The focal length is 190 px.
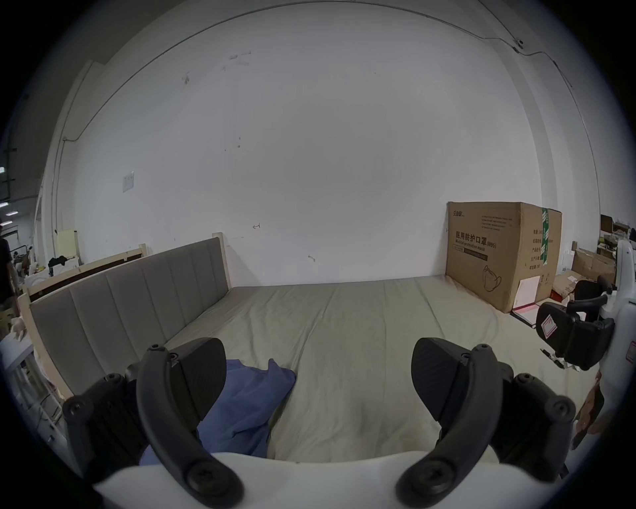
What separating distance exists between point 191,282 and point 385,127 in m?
1.399

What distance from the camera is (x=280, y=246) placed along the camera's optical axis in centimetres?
114.7

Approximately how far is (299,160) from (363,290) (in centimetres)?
84.1

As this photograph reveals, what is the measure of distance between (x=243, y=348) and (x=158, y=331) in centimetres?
37.4

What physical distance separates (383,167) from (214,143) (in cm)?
112.6

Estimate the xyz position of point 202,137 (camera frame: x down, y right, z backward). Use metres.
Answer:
(-0.843, -0.825, -1.002)

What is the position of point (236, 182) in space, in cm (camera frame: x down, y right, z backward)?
(-46.2, -51.8, -107.1)

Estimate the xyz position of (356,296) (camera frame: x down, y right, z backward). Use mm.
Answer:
(209, 195, -942)

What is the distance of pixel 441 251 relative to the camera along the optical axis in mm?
1102

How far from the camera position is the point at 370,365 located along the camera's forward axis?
0.473 metres

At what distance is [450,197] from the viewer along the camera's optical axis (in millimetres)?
1017

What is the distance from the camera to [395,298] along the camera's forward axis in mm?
872

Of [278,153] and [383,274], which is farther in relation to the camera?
[383,274]

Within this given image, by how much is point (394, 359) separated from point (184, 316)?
2.868 feet

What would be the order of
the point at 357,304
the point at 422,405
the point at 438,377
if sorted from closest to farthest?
the point at 438,377 → the point at 422,405 → the point at 357,304

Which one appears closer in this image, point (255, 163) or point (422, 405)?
point (422, 405)

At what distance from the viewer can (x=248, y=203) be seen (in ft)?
3.604

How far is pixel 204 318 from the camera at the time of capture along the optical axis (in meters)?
0.768

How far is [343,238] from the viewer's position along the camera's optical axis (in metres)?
1.118

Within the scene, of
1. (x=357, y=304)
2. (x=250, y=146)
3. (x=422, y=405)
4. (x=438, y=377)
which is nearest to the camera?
(x=438, y=377)

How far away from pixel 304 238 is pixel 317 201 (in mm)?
237

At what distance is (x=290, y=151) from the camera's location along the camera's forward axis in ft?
3.340
